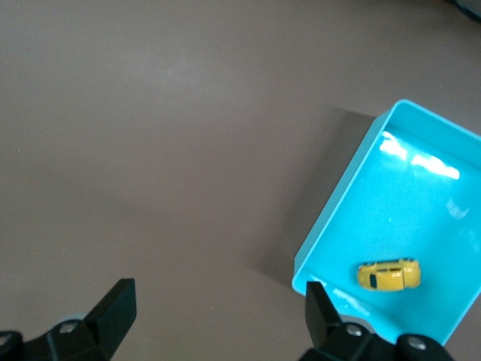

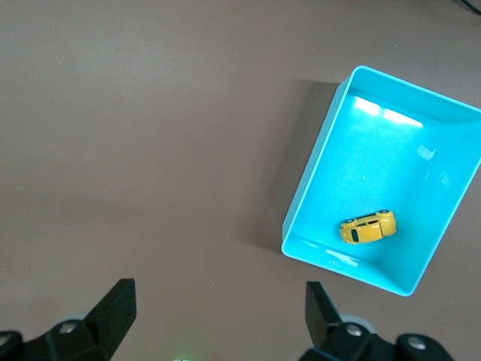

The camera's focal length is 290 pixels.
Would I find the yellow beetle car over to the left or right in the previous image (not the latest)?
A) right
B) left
A
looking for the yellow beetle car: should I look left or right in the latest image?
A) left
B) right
B
